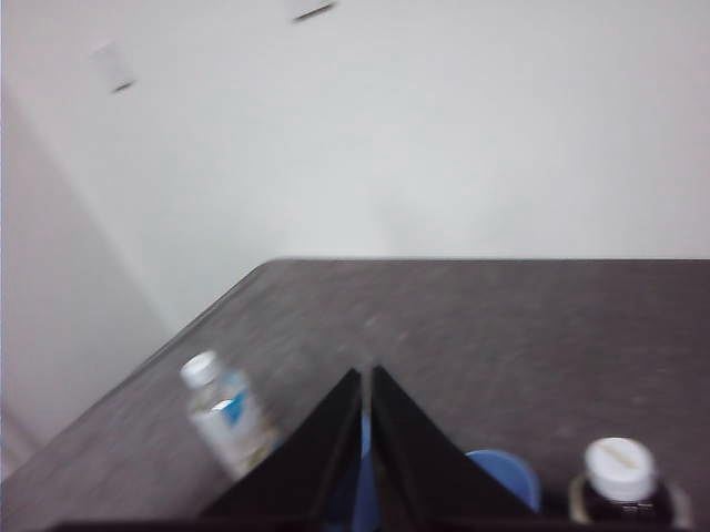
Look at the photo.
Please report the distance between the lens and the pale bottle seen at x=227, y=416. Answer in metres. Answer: about 0.476 meters
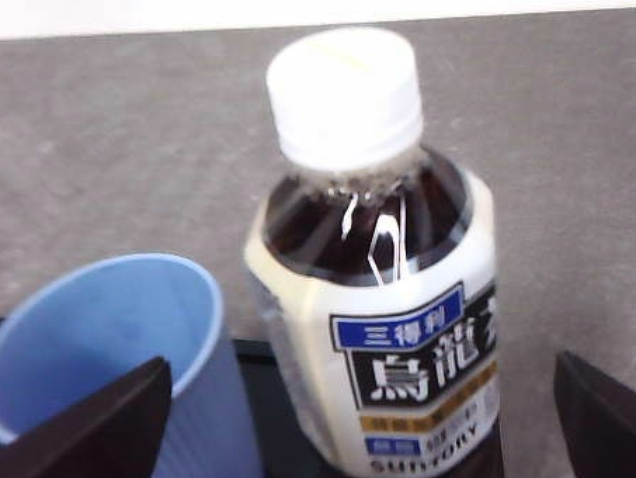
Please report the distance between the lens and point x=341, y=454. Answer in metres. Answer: about 0.174 meters
